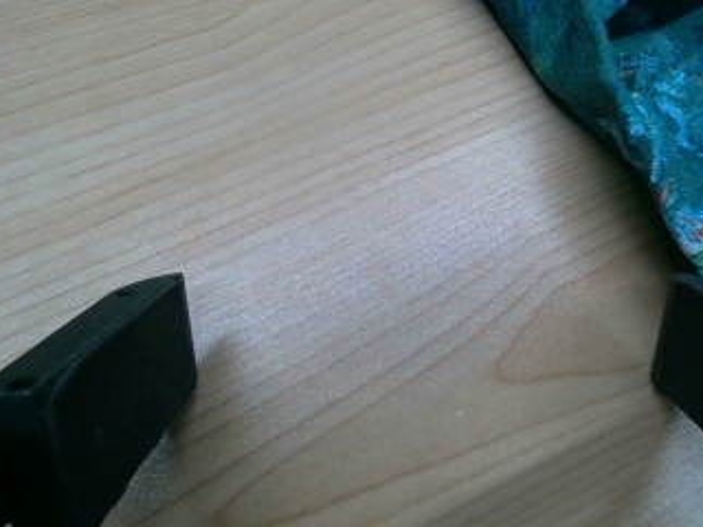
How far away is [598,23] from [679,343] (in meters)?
0.075

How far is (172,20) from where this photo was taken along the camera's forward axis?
0.148 m

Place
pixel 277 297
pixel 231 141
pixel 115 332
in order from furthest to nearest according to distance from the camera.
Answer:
pixel 231 141, pixel 277 297, pixel 115 332

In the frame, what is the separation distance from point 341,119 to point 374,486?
0.089 meters

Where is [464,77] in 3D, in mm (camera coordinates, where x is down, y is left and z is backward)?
(-52, -32, -132)

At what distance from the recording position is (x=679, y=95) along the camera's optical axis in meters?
0.125

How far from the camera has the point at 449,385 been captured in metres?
0.095

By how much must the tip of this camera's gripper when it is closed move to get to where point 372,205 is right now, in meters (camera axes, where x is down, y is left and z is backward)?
(-0.022, 0.010, -0.002)

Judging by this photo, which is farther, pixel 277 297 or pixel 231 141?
pixel 231 141

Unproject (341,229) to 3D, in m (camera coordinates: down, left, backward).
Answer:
(-0.008, 0.002, -0.112)

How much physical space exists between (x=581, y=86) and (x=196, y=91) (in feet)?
0.331

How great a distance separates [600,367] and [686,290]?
2.6 cm

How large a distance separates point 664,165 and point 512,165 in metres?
0.034

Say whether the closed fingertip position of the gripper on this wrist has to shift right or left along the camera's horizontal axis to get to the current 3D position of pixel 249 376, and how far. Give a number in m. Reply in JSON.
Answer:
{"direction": "left", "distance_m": 0.036}

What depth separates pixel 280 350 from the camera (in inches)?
3.93

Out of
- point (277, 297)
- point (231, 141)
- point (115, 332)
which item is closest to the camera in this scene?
point (115, 332)

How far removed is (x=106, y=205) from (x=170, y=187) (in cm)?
1.5

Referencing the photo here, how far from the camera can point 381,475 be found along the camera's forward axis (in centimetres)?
8.8

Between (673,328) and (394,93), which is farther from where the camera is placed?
(394,93)

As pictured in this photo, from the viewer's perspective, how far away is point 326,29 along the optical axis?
5.66 inches

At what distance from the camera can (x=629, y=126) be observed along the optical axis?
0.321ft

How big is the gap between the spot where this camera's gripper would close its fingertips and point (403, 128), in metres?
0.045

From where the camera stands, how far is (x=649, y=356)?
0.311 ft

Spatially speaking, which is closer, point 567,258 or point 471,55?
point 567,258

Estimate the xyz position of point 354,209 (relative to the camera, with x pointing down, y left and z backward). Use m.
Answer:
(-0.013, -0.001, -0.114)

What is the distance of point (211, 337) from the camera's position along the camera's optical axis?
10.2 centimetres

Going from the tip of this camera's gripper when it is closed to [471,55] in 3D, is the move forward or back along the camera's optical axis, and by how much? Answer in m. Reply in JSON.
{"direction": "forward", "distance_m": 0.024}
